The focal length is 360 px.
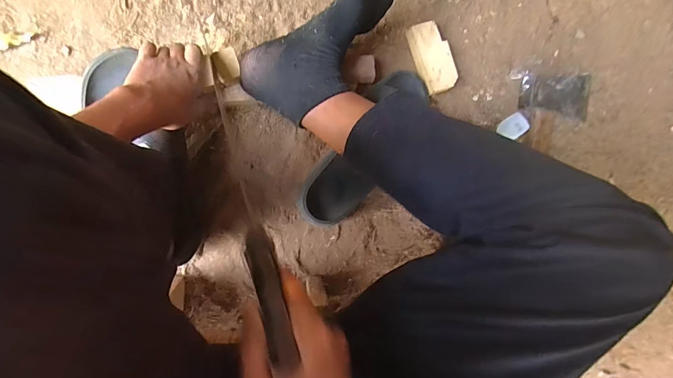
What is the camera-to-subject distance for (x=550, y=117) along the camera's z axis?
58.9 centimetres

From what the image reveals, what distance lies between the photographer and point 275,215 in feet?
1.798

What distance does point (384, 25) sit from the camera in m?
0.565

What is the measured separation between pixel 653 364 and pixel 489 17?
705mm

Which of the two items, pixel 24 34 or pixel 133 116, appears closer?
pixel 133 116

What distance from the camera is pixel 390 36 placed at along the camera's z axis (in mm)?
568

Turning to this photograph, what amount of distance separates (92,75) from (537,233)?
508mm

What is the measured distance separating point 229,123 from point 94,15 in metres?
0.235

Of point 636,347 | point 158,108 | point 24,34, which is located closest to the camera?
point 158,108

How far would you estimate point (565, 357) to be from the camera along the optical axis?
0.308 meters

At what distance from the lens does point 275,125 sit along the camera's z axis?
1.738 ft

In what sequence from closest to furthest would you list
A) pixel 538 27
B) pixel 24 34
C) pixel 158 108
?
pixel 158 108 < pixel 24 34 < pixel 538 27

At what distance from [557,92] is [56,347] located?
2.258 ft

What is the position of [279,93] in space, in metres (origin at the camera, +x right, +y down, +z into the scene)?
(-0.069, -0.117, 0.438)

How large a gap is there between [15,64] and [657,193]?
102.7 centimetres

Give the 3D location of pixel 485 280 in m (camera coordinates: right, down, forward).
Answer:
(0.138, 0.085, 0.335)

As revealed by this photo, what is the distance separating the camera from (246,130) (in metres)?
0.522

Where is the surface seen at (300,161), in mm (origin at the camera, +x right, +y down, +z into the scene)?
(-54, -41, 545)

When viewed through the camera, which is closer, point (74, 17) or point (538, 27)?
point (74, 17)

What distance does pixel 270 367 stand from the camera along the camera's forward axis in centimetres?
23.1

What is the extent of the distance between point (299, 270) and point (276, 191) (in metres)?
0.127

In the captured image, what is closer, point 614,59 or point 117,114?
point 117,114

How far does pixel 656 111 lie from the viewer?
0.606m
